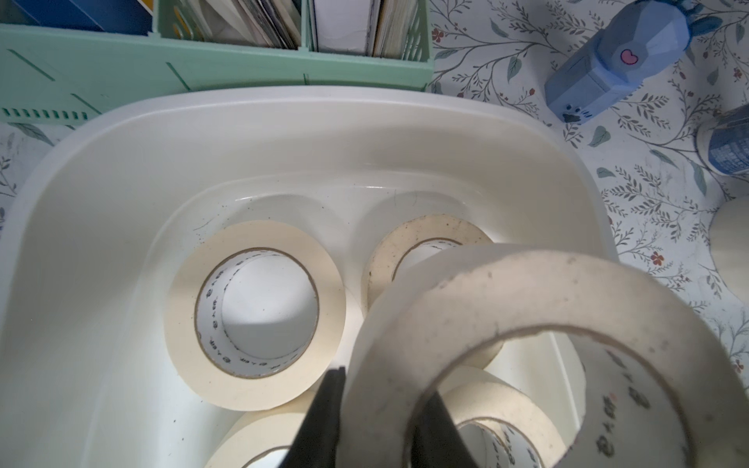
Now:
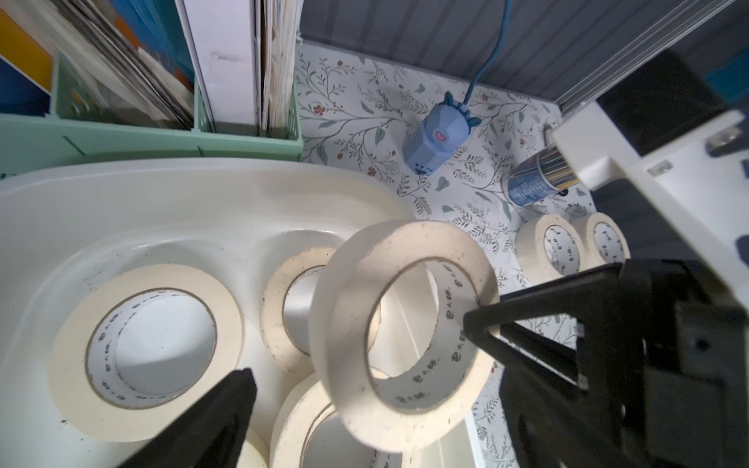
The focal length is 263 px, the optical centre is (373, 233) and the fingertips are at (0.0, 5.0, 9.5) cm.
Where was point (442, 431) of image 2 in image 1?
out of view
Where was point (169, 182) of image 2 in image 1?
[272, 119]
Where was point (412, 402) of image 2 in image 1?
out of view
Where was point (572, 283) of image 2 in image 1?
out of view
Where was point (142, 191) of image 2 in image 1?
[245, 130]
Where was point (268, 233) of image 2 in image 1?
[376, 191]
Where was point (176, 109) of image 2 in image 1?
[280, 27]
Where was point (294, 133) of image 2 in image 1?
[418, 55]
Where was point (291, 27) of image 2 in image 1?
out of view
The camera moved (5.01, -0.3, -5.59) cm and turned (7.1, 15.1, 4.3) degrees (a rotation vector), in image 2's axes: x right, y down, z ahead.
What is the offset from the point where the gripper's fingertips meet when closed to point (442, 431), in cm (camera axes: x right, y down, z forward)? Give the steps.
Same point in image 1: out of view, so can't triangulate
Depth ≈ 14.6 cm
Right of the camera ≈ 3.8 cm
Down from the camera ≈ 10.3 cm
Offset = (right, down, depth) − fingertips = (3.8, 10.3, 14.6) − (0.0, 5.0, 9.5) = (3.8, 5.3, 5.1) cm
Would closing now pinch that exact spot? no
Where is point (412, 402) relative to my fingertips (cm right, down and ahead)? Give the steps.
Same point in image 1: out of view, so can't triangulate
Depth ≈ 14.5 cm
Right of the camera ≈ 2.1 cm
Down from the camera ≈ 8.7 cm
Offset = (right, down, depth) − fingertips = (2.1, 8.7, 14.5) − (0.0, 5.0, 9.5) = (2.1, 3.7, 5.0) cm
Would closing now pinch that exact spot? no
